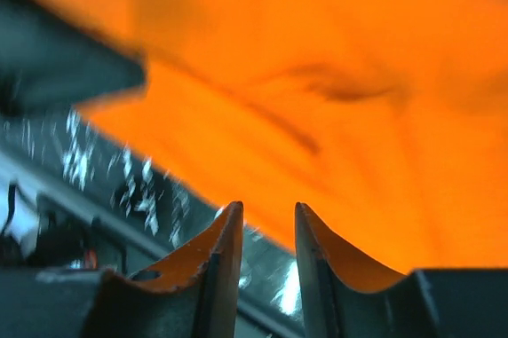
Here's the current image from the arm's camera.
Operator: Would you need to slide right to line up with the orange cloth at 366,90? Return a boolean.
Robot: true
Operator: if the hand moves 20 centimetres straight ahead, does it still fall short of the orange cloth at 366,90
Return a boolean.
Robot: false
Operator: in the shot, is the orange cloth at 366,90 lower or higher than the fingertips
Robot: higher
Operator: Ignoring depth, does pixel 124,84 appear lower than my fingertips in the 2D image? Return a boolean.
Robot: false
